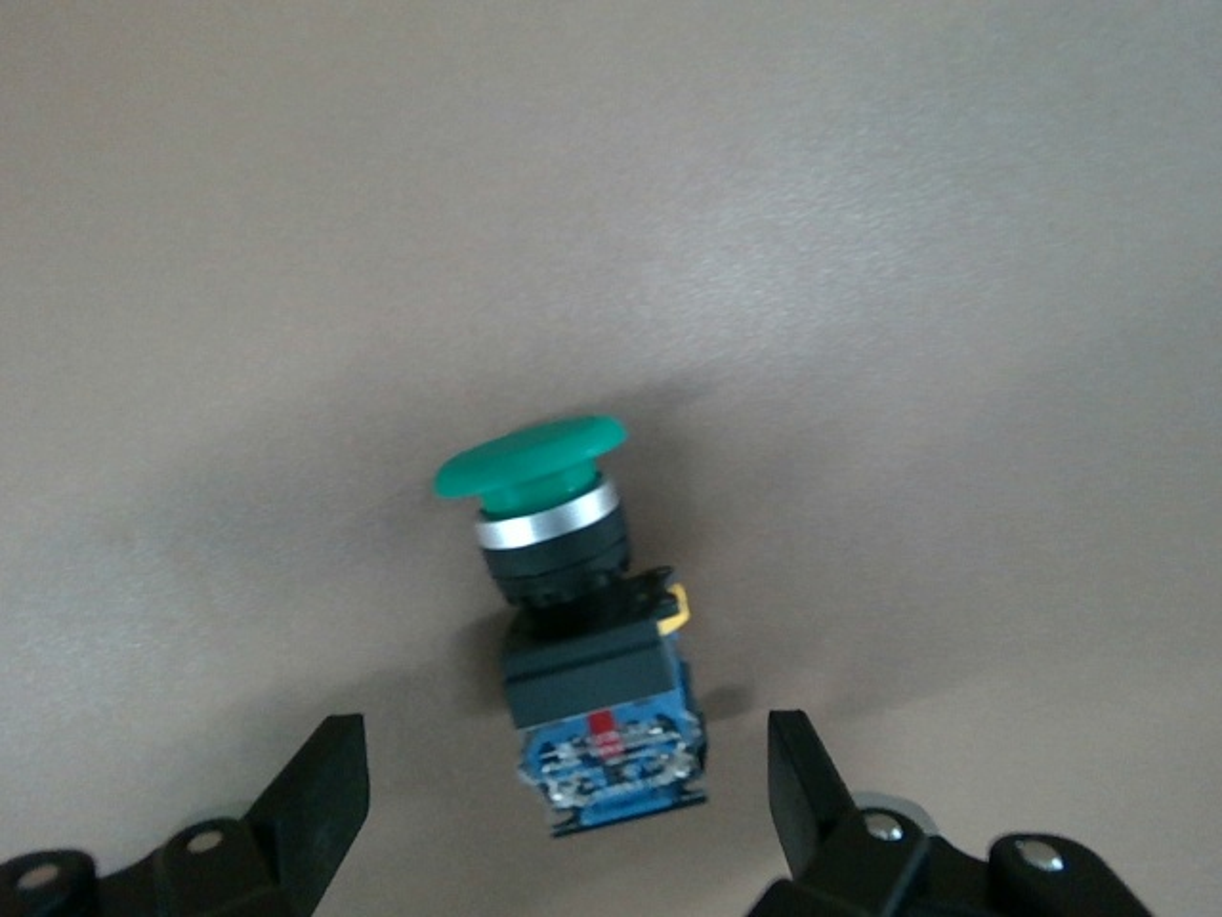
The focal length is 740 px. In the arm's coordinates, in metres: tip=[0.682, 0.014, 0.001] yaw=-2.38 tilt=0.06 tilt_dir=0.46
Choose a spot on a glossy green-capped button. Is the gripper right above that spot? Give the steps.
Glossy green-capped button: pixel (524, 472)
Spot straight below the gripper: (567, 730)
Error right in the picture ≈ -0.005 m
Error up in the picture ≈ 0.060 m
Picture right, in the arm's axes = (cos(yaw), sin(yaw)) = (cos(-2.38), sin(-2.38)) = (-0.724, -0.690)
Picture up, in the arm's axes = (-sin(yaw), cos(yaw)) = (0.690, -0.724)
Move = error right * picture right + error up * picture up = -0.005 * (-0.724, -0.690) + 0.060 * (0.690, -0.724) = (0.045, -0.040) m
Target = tip + move = (0.682, 0.014) + (0.045, -0.040) = (0.727, -0.026) m
Distance to move = sqrt(0.045^2 + (-0.040)^2) = 0.060 m
Lined up (within 0.02 m)? 0.060 >= 0.02, so no
